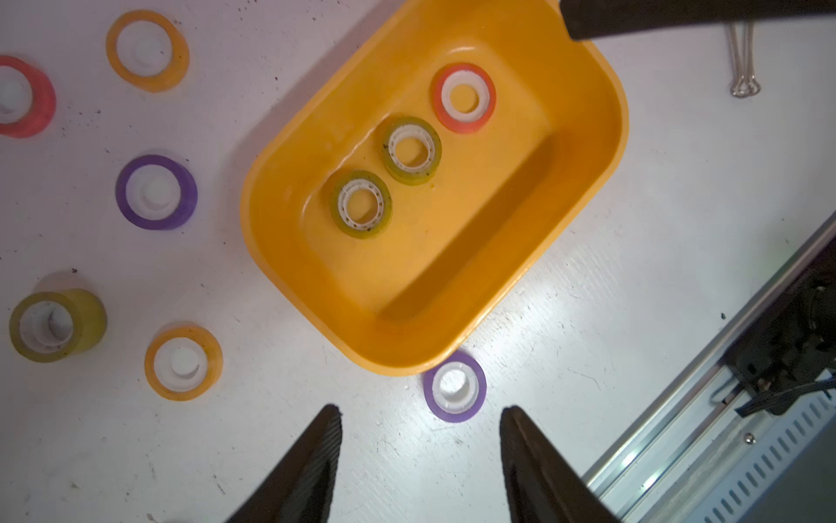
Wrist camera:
1. Say whether the purple roll at (454, 407) is less than 270 millimeters from the pincer tips.
yep
